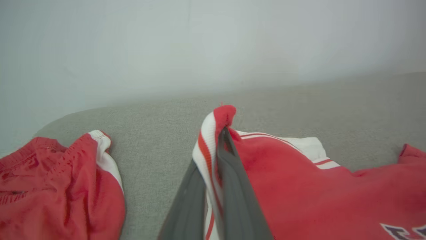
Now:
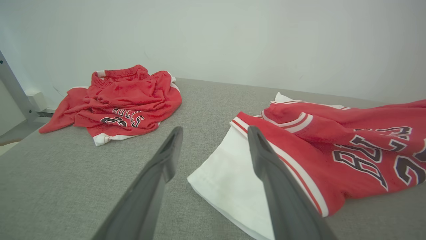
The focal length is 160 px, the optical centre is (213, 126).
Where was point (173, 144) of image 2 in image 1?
moved
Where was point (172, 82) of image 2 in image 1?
[104, 151]
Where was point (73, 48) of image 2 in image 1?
out of view
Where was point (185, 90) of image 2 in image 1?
[133, 158]
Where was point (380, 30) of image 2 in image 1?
out of view
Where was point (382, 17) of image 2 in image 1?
out of view
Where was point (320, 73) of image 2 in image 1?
[318, 50]
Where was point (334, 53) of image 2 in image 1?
[337, 20]
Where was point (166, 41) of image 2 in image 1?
[87, 48]
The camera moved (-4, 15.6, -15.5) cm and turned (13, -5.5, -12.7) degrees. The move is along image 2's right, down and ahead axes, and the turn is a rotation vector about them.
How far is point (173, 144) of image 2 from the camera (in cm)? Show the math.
Same point in image 1: it moved, so can't triangulate
Depth by eye ≈ 8.9 cm
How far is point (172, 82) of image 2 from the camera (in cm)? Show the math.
Same point in image 1: (104, 151)
Lens distortion: small
With the camera's turn undone = (104, 151) rotated by (-13, 5.5, 12.7) degrees = (114, 164)
Shift in y = 164 − 82 = 82 px
Pixels from centre = 164 − 126 = 38 px
Depth = (focal length × move down − pixels from centre × move ahead) ÷ shift = (160 × 15.6 − 38 × (-15.5)) ÷ 82 = (2496 − (-589)) ÷ 82 = 3085 ÷ 82 = 37.6 cm
